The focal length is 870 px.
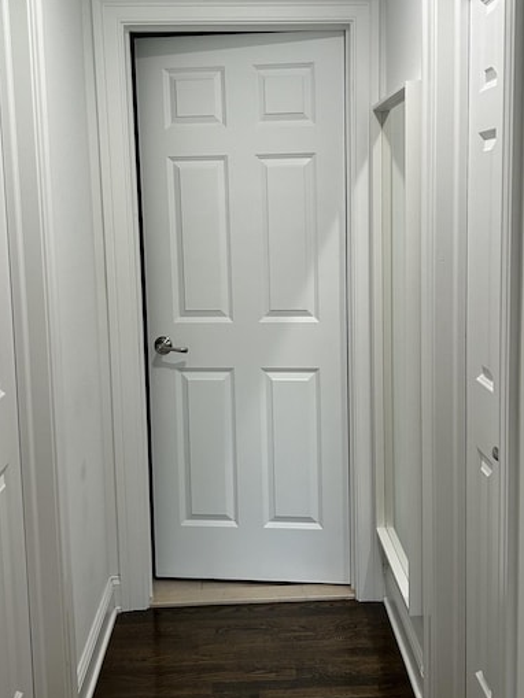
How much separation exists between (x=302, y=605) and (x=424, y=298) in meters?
1.42

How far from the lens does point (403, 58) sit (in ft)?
8.22

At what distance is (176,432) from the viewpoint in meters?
3.26

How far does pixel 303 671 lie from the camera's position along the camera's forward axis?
2742mm

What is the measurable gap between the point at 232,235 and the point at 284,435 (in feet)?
2.49

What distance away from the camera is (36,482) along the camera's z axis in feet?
7.46

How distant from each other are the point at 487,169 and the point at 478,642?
3.88 ft

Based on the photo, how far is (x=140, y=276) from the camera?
10.0 feet

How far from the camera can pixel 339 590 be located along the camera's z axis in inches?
129

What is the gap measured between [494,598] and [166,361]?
159 cm

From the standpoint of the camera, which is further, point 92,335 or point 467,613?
point 92,335

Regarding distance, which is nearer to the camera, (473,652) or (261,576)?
(473,652)

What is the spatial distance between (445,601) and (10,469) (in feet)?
3.87

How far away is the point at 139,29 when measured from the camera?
285 centimetres

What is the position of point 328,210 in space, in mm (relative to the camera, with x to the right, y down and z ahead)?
(236, -491, 3060)

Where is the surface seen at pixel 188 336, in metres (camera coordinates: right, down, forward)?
(-0.27, -0.05, 3.19)

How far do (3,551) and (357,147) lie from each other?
5.51ft

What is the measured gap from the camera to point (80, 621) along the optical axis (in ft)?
8.50

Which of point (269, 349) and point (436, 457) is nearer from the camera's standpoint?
point (436, 457)

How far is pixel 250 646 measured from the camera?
291 cm

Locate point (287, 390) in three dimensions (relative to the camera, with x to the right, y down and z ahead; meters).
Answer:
(0.09, 0.15, 3.20)
